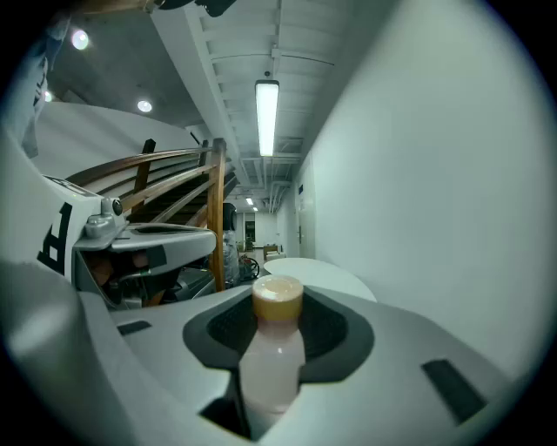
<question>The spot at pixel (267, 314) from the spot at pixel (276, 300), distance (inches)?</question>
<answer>0.5</answer>
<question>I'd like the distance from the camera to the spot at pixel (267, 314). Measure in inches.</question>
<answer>3.2</answer>
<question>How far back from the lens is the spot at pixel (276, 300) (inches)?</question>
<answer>3.1</answer>
